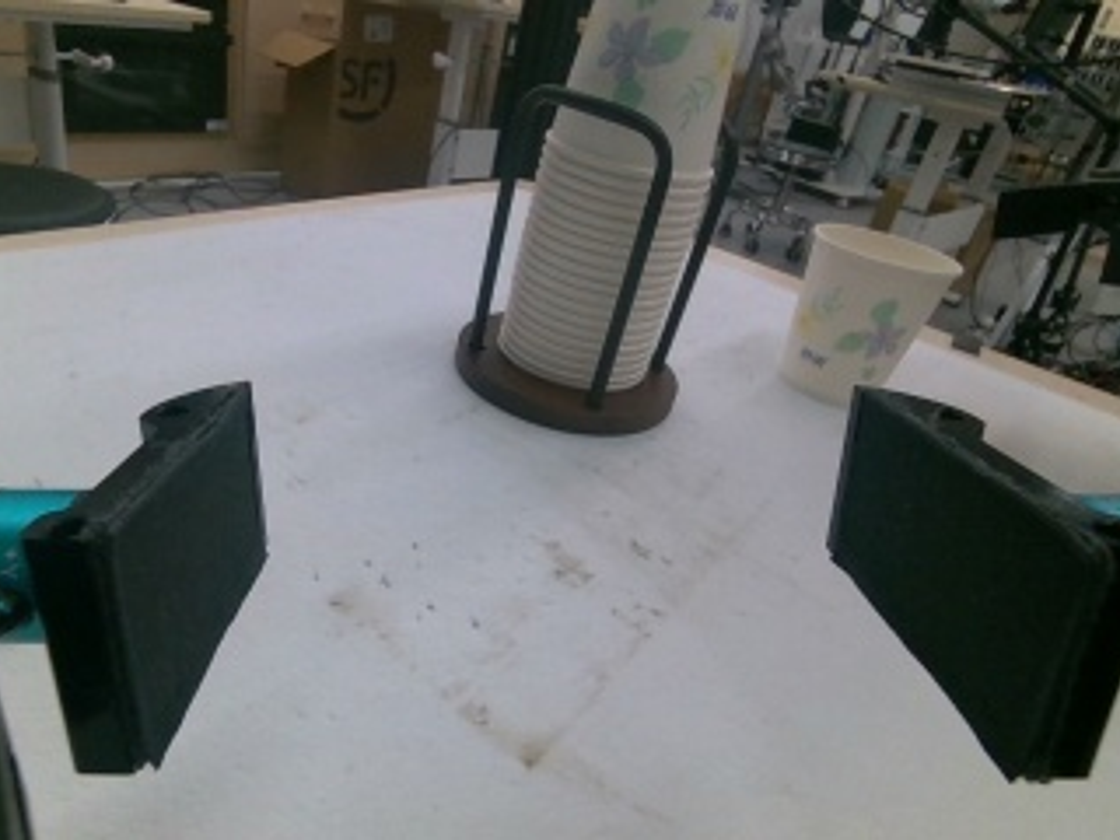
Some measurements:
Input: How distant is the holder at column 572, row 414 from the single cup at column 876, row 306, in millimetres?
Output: Approximately 173 mm.
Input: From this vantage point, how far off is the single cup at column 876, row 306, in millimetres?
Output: 374 mm.
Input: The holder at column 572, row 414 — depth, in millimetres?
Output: Its depth is about 325 mm.
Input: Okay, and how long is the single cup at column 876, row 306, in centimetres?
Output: Around 9.8 cm, longest side.
